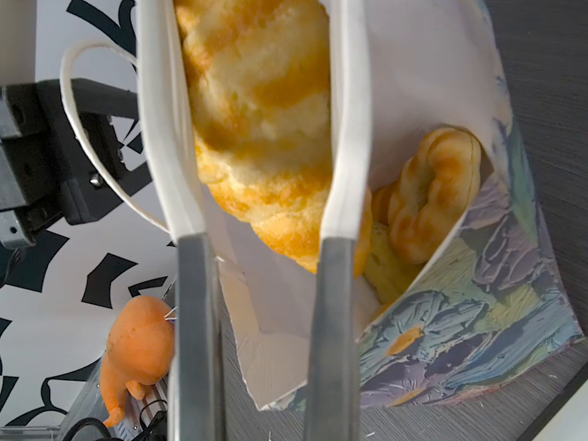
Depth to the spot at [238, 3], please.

approx. 10.3 centimeters

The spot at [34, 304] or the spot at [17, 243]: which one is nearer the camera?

the spot at [17, 243]

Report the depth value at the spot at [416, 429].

approx. 34.0 centimeters

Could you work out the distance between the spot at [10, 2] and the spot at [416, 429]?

approx. 40.4 centimeters

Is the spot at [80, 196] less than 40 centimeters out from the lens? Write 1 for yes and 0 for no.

1

